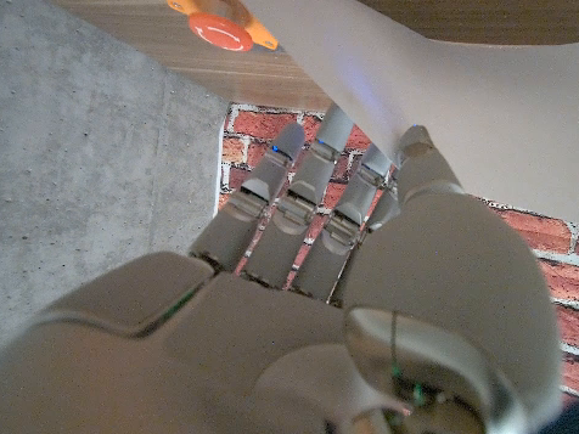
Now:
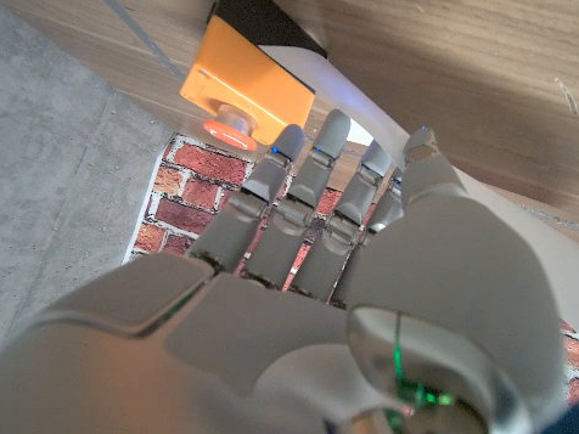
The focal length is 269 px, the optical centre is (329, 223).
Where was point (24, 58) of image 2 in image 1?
[91, 55]
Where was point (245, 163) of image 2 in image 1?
[294, 116]
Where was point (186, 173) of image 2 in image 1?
[246, 139]
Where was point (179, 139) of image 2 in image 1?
[234, 107]
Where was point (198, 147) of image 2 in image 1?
[252, 112]
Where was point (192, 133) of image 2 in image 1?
[244, 98]
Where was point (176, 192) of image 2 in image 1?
[241, 160]
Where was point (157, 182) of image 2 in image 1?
[224, 154]
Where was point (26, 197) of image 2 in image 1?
[124, 179]
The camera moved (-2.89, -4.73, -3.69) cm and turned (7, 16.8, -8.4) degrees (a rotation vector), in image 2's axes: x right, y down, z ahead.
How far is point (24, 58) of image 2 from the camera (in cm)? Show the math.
Same point in image 1: (91, 55)
Lens distortion: small, but non-square pixels can throw off triangulation
Depth ~ 35.7 cm
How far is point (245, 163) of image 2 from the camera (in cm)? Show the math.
Same point in image 1: (294, 116)
Lens distortion: small, but non-square pixels can throw off triangulation
Depth ~ 66.0 cm
